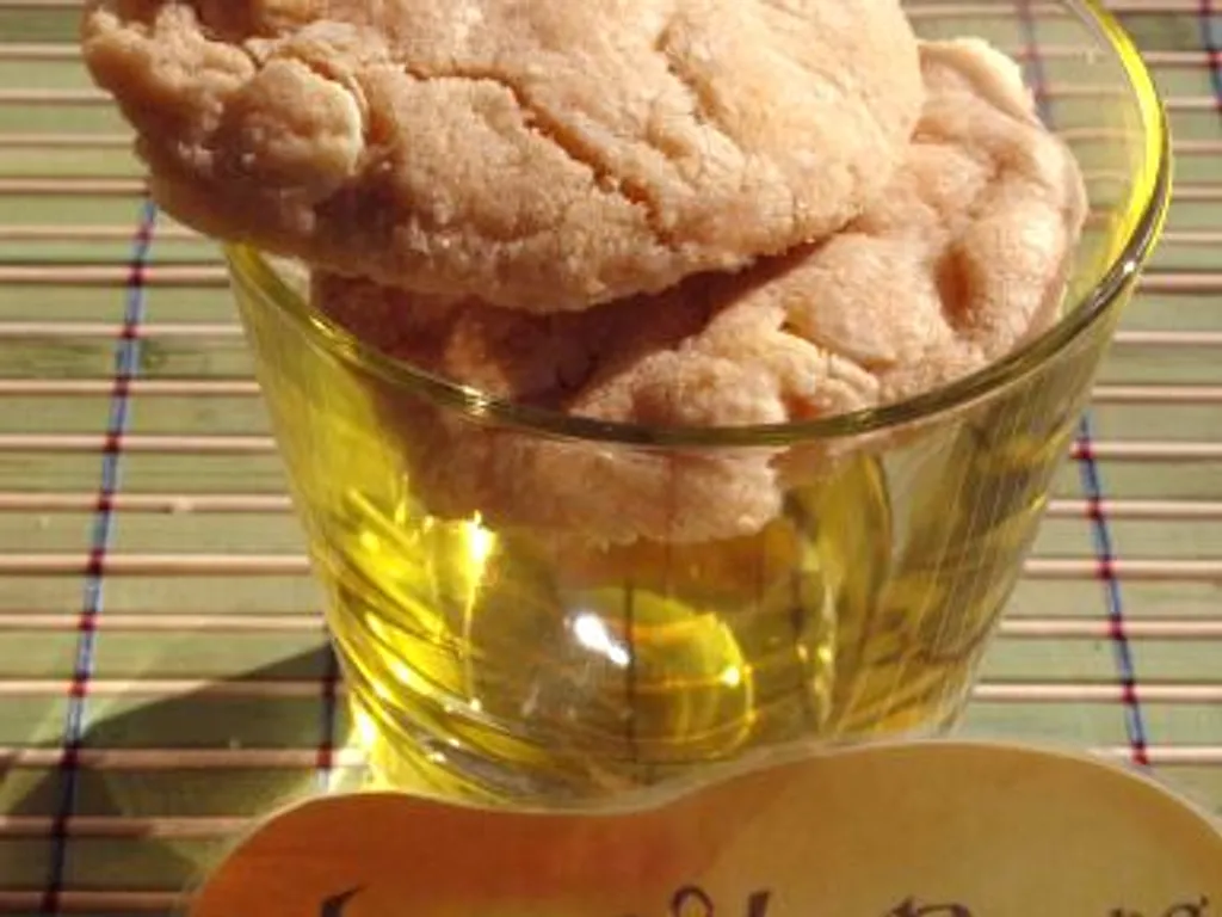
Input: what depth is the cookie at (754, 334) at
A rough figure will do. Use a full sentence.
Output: The cookie at (754, 334) sits 27 cm from the camera.
